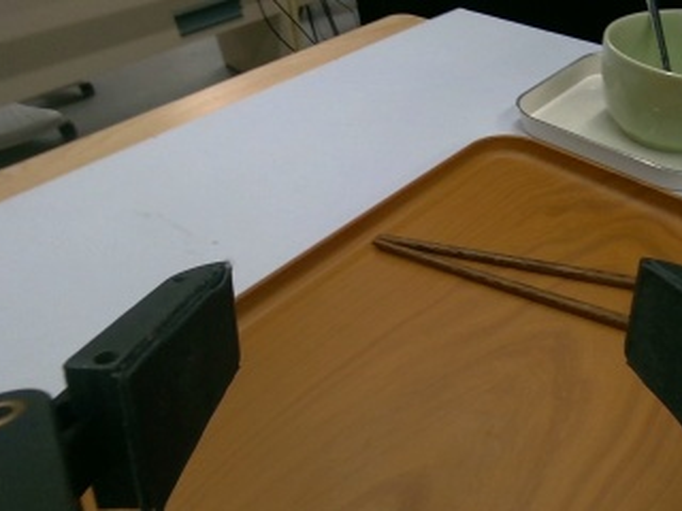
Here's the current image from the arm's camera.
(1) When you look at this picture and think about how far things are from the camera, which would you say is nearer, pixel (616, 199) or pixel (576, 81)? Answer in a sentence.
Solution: In the comparison between pixel (616, 199) and pixel (576, 81), the closer to the camera is pixel (616, 199).
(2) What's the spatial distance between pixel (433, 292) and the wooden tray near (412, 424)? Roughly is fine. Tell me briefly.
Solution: Straight-line distance, pixel (433, 292) to the wooden tray near (412, 424): 3 inches.
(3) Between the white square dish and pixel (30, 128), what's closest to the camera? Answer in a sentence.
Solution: From the camera's viewpoint, the closer of the white square dish and pixel (30, 128) is the white square dish.
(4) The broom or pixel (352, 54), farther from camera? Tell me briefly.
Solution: I can't see the broom here.
